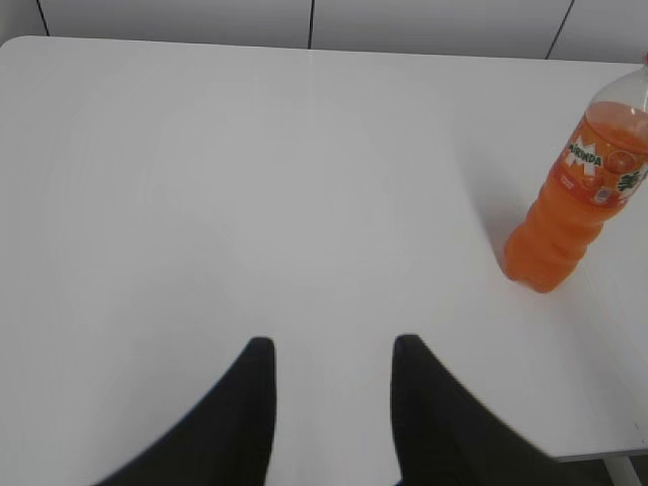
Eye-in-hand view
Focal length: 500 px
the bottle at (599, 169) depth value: 0.36 m
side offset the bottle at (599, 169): right: 0.19 m
